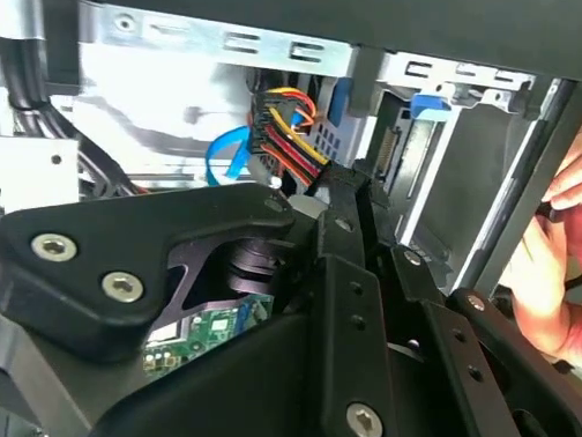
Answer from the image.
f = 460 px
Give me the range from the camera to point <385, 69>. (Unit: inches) 6.5 in
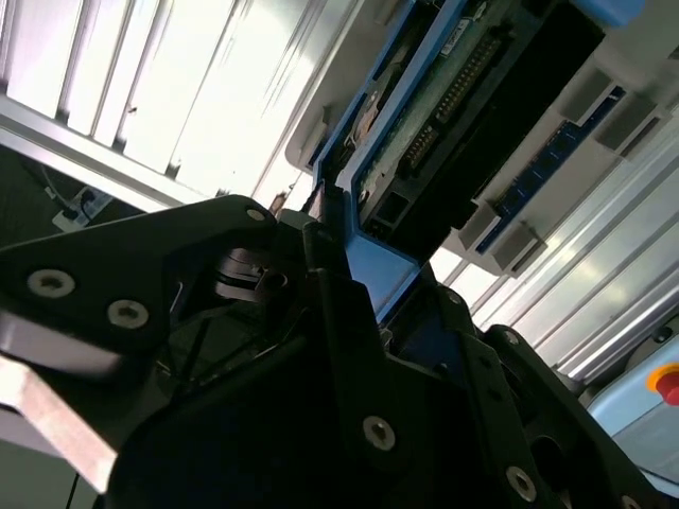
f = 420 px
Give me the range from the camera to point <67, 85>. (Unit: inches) 11.1 in
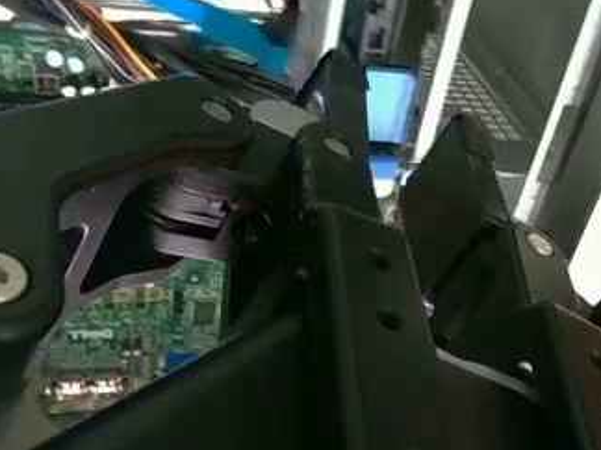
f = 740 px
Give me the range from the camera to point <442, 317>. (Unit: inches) 5.2 in
